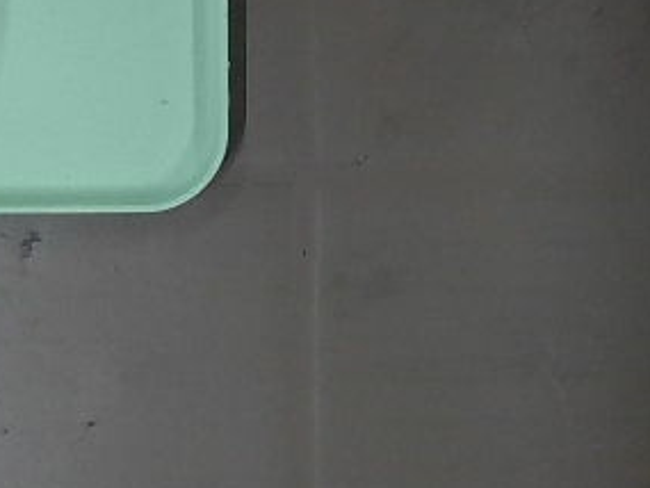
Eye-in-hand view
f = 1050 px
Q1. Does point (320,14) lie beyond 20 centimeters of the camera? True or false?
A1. True.

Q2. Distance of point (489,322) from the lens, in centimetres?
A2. 45.9 centimeters.

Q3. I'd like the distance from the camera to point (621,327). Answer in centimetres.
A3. 46.4 centimeters.

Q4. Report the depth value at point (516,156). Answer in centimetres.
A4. 44.8 centimeters.

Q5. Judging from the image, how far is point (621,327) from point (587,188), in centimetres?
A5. 6.3 centimeters.

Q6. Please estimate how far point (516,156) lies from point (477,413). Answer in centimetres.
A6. 11.3 centimeters.

